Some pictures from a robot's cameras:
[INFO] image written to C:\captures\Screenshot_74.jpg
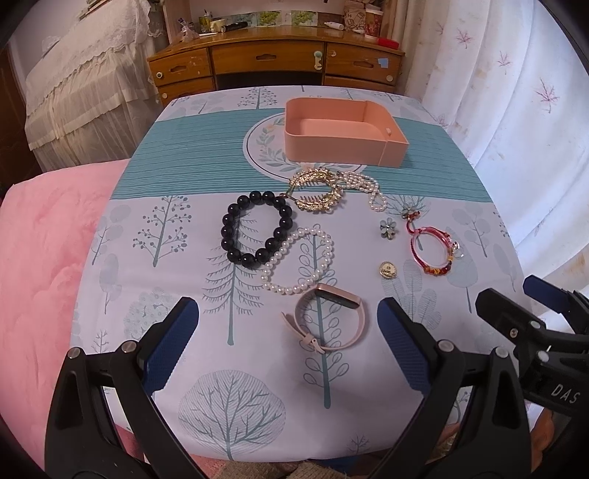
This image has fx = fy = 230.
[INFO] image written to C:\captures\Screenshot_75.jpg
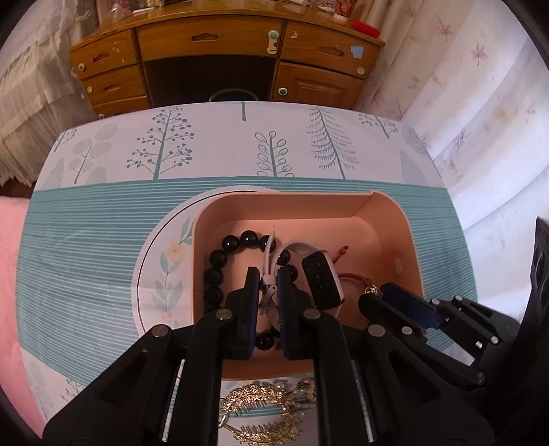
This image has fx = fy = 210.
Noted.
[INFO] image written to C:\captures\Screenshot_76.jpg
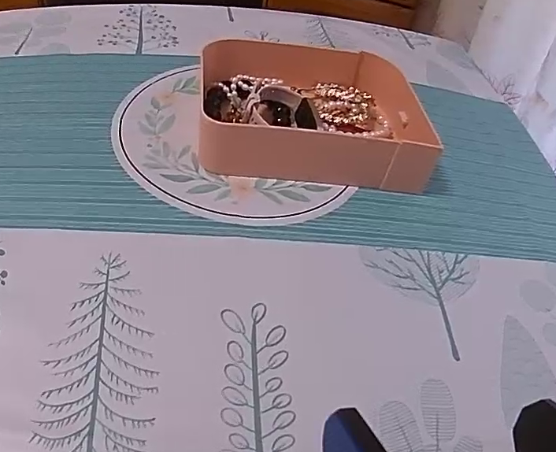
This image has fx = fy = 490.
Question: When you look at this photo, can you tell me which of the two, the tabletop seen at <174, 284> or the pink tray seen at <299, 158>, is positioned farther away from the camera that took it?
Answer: pink tray

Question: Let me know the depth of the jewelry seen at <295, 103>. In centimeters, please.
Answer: 39.9

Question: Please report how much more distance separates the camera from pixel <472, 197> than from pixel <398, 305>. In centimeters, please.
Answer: 9.3

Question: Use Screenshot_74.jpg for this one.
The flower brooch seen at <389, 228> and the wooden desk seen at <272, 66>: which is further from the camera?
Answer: wooden desk

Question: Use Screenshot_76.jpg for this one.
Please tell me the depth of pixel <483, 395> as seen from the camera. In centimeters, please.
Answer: 27.6

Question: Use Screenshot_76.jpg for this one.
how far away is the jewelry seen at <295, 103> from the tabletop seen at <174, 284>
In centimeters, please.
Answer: 19.6

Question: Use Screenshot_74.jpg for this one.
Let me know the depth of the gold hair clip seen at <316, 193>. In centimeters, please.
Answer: 28.7

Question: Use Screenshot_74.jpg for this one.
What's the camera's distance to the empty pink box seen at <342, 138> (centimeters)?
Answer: 27.9

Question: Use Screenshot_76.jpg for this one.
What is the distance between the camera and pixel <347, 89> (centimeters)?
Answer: 44.3

